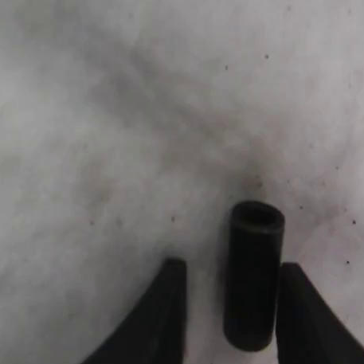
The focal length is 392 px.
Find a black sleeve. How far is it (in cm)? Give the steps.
Position in the image: (253, 275)
Opposite edges: (244, 350), (259, 201)
Size in the image = √((259 − 244)² + (350 − 201)²) = 150 px
Real size ≈ 4.7 cm
Depth = focal length × real size ÷ size in the image = 392 × 4.7 ÷ 150 = 12.3 cm
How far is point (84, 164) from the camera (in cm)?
10.2
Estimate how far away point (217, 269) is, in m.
0.127
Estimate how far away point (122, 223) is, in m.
0.111
